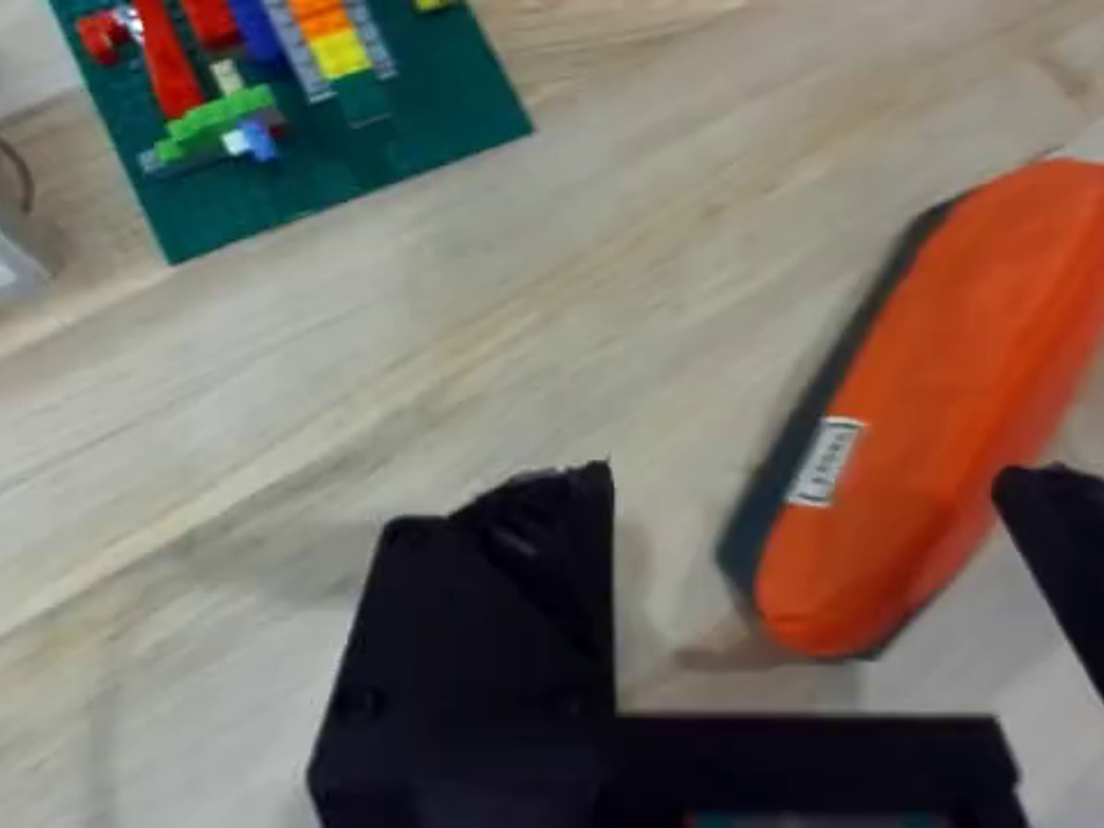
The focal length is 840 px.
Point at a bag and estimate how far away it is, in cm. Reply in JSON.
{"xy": [969, 392], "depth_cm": 27.1}
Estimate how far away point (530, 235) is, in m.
0.359
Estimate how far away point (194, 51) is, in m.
0.340
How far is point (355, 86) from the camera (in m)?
0.289
